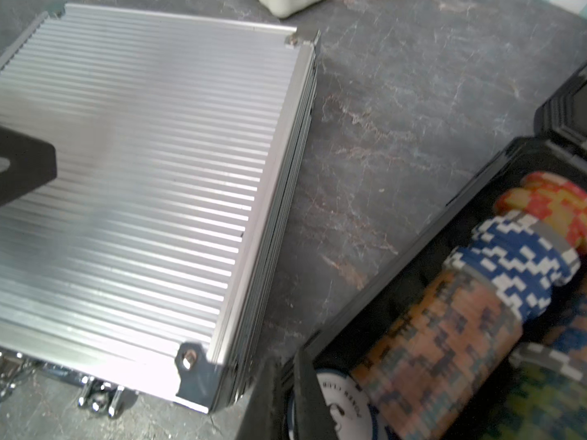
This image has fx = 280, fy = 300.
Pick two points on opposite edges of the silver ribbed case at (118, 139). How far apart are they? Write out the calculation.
Real size ≈ 21.4 cm
Edge pixels: (61, 365), (151, 11)
Size in pixels = √((151 - 61)² + (365 - 11)²) = 365 px
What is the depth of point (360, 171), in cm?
21.3
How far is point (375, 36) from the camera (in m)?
0.27
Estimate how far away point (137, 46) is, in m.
0.19
